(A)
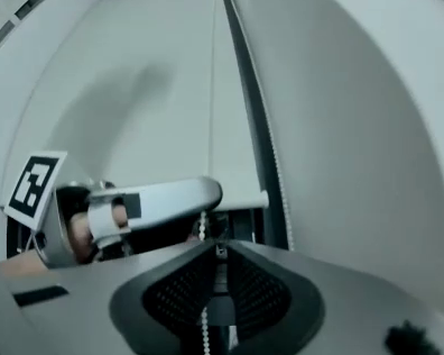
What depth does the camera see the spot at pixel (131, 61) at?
33.2 cm.

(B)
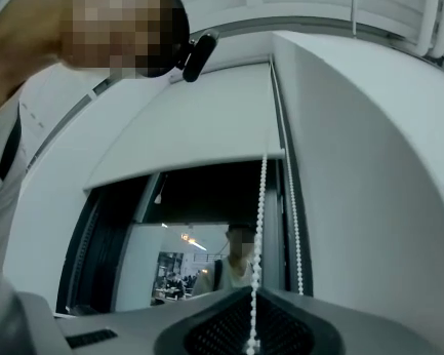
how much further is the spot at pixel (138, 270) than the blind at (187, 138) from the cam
13.1 cm.

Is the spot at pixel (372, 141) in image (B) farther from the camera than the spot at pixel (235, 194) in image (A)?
No.

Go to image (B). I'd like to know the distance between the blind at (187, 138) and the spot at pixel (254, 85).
41.1 cm.

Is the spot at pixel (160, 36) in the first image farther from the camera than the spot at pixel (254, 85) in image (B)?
No.

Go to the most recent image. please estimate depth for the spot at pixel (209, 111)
58.2 cm.

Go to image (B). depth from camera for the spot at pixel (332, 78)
10.5 cm.

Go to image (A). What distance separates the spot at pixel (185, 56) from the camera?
31.5 cm.

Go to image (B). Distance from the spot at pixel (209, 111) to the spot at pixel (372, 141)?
58.2 cm.

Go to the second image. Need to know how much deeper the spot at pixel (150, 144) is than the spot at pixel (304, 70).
34.6 cm.

